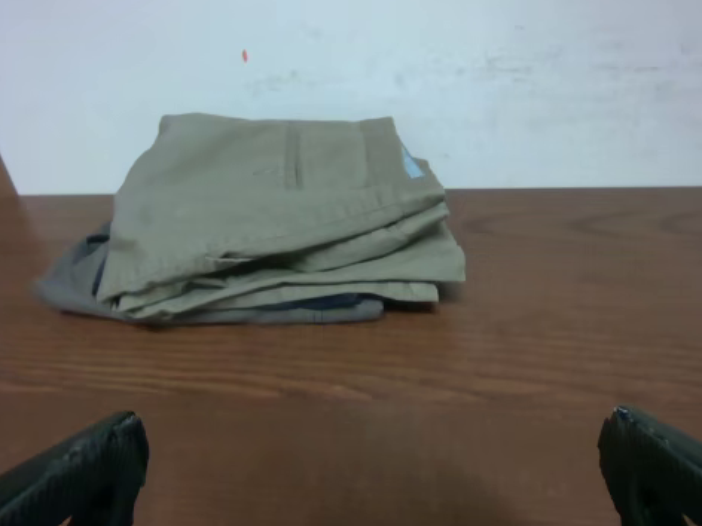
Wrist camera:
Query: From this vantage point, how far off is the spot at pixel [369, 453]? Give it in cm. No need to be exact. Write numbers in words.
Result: twenty-nine centimetres
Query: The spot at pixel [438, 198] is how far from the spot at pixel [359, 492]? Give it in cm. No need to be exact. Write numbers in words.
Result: twenty-two centimetres
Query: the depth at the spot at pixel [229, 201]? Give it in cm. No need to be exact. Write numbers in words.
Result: forty centimetres
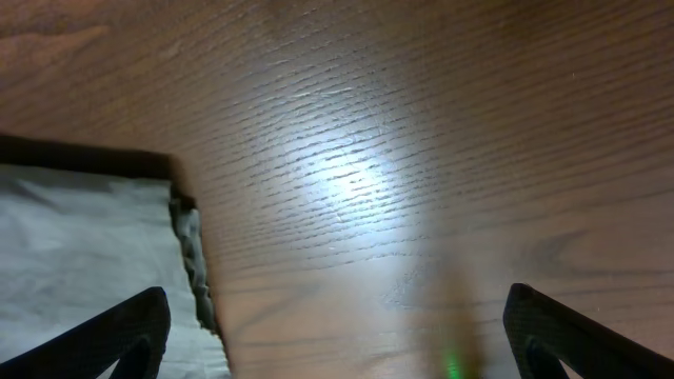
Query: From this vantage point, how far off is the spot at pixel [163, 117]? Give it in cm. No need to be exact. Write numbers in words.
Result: seventeen centimetres
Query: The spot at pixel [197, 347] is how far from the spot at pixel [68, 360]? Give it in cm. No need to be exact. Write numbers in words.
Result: twenty-six centimetres
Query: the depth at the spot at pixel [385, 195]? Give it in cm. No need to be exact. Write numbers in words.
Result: nineteen centimetres
